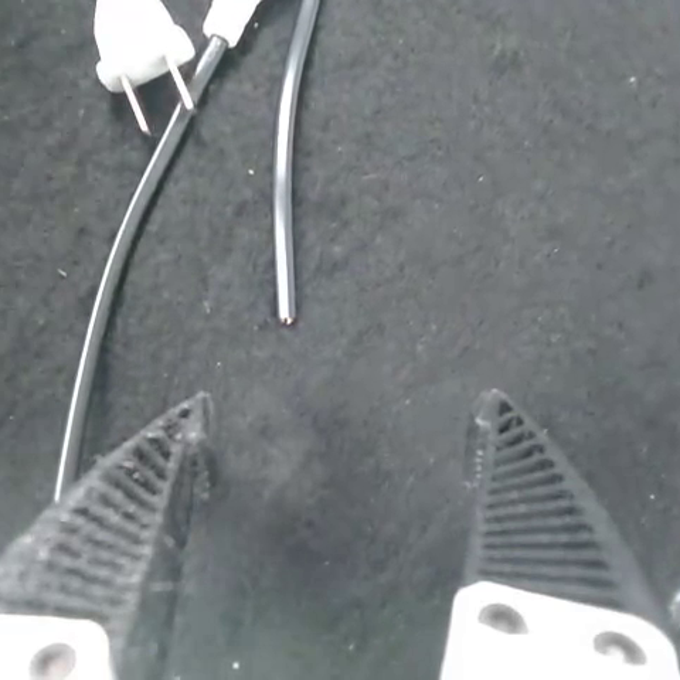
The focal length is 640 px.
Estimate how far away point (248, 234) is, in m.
0.17
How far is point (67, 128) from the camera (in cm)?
16.6
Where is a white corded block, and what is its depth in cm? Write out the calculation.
Position in the image: (142, 43)
Edge pixels: (98, 47), (189, 41)
Apparent span = sqrt((189 - 98)**2 + (47 - 41)**2) = 91 px
Real span ~ 2.2 cm
Depth = focal length * real span / apparent span = 640 * 2.2 / 91 = 15.5 cm
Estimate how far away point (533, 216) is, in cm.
17.4
